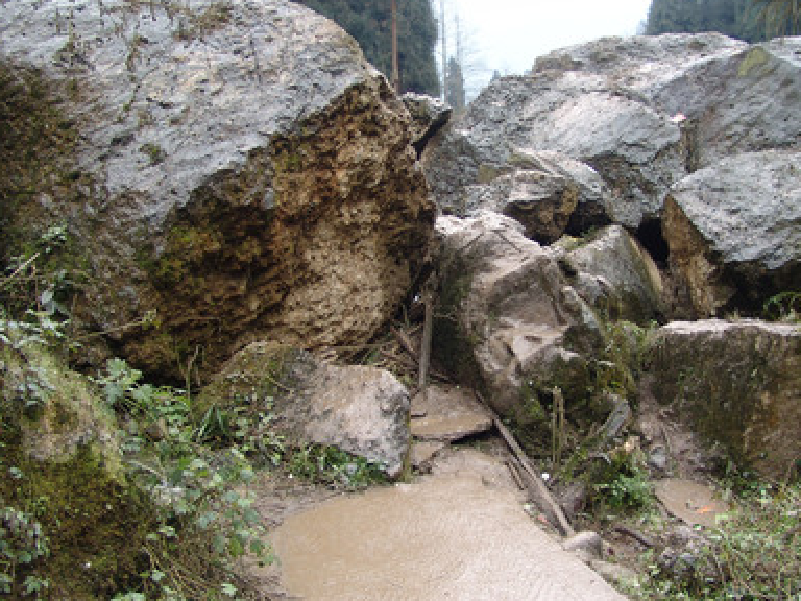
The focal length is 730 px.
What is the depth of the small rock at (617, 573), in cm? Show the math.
Edge pixels: (589, 563), (639, 583)
Real span ≈ 29.4 cm
Span in the image = sqrt((639 - 589)^2 + (583 - 563)^2) = 54 px
Distance from the camera = focal length * real span / span in the image = 730 * 29.4 / 54 = 397.4 cm
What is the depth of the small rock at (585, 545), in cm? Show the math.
Edge pixels: (562, 545), (603, 545)
Real span ≈ 23.6 cm
Span in the image = 603 - 562 = 41 px
Distance from the camera = focal length * real span / span in the image = 730 * 23.6 / 41 = 420.2 cm
